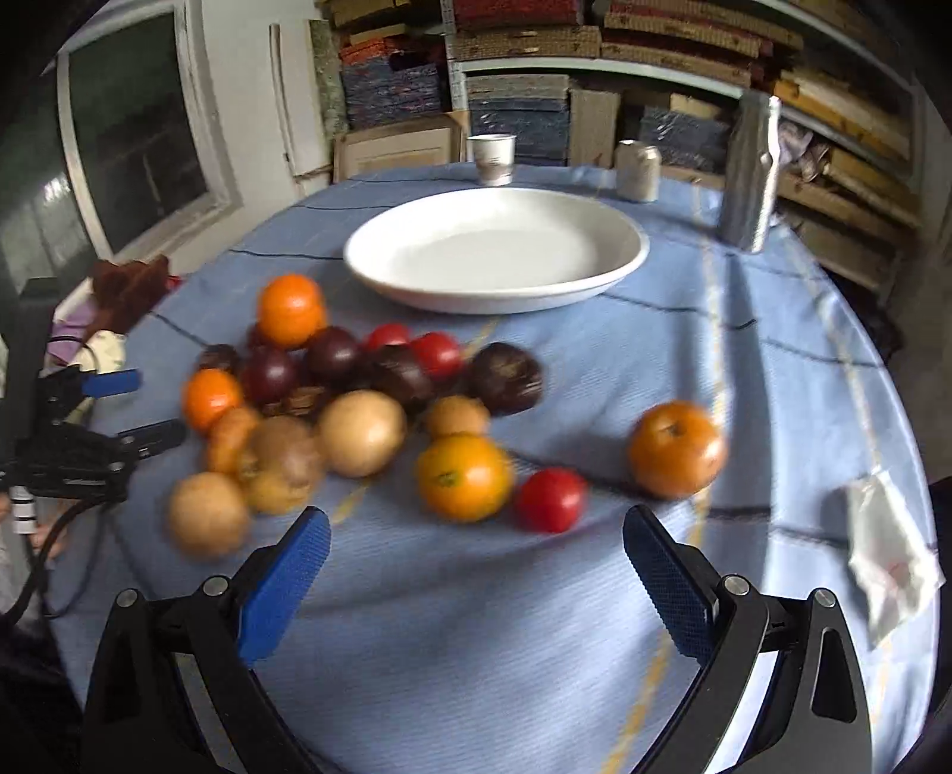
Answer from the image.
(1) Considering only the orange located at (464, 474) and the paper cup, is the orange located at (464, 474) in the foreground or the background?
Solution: the foreground
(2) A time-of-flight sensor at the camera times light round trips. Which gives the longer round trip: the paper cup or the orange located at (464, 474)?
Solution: the paper cup
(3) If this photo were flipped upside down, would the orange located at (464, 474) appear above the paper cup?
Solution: yes
